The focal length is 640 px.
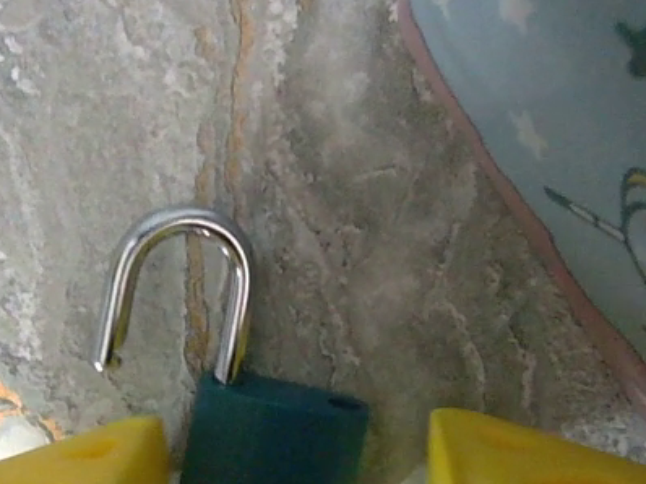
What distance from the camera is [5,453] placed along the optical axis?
9.5 cm

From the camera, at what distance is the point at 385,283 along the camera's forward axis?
0.317 feet

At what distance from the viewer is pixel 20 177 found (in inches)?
3.62

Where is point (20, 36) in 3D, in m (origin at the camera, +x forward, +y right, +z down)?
(0.090, -0.045, -0.030)

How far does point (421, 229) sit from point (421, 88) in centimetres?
2.1

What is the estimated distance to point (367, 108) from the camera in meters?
0.094

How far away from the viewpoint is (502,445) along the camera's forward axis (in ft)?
0.266

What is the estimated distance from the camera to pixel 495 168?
91 mm

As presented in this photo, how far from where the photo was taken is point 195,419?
0.091 meters

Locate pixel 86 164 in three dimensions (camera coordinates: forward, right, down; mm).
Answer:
(92, -35, -12)

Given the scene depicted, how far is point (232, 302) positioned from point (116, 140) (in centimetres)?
3.0

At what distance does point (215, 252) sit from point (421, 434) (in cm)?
4.2

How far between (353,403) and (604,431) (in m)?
0.040

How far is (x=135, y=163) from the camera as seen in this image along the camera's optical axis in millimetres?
93

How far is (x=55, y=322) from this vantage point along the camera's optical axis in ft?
0.309

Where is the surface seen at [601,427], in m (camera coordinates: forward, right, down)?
(0.101, 0.043, 0.028)

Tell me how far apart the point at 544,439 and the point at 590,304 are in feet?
0.069

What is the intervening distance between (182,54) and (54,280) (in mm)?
39
